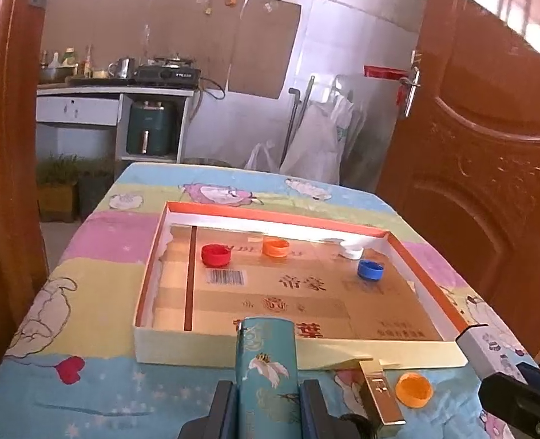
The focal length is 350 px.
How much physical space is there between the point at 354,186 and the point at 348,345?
1.591 metres

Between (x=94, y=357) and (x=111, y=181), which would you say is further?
(x=111, y=181)

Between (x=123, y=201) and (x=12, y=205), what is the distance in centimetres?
26.1

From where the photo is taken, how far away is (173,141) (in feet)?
5.766

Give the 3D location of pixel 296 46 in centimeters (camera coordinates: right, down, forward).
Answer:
(16.2, -111.0, 203.6)

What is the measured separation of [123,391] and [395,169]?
3.671ft

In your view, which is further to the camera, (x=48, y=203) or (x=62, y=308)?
(x=48, y=203)

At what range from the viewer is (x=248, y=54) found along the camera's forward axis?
6.588 feet

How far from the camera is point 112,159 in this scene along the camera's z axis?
71.73 inches

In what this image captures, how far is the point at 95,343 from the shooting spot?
223 millimetres

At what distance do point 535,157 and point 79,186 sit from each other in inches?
76.55

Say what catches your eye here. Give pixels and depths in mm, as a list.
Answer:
- table [91,403]: 176 mm
- orange cap [413,390]: 232 mm
- white cap [351,249]: 431 mm
- blue cap [370,270]: 377 mm
- gold lighter [382,395]: 214 mm
- tray [182,346]: 217 mm

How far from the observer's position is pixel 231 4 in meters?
1.865

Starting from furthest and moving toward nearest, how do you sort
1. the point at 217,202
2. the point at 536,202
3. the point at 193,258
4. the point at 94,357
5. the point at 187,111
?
1. the point at 187,111
2. the point at 536,202
3. the point at 217,202
4. the point at 193,258
5. the point at 94,357

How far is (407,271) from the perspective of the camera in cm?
41.0

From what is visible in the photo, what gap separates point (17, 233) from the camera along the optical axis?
22.6 cm

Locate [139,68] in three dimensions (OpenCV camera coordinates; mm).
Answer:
(-616, -766, 1531)

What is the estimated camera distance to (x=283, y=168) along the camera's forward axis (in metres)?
1.781
